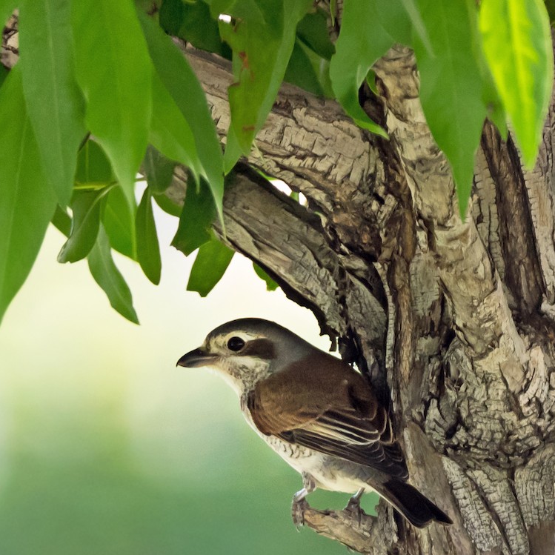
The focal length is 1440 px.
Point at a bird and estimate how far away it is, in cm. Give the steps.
Pixel: (315, 413)
Edges: (215, 328), (448, 522)
Size in the image = sqrt((448 - 215)**2 + (522 - 328)**2) = 303 px
Real size ~ 15.0 cm
Depth = focal length * real size / size in the image = 1440 * 15.0 / 303 = 71.3 cm
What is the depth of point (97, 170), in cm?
61.9
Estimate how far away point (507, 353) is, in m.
0.566
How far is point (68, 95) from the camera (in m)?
0.465
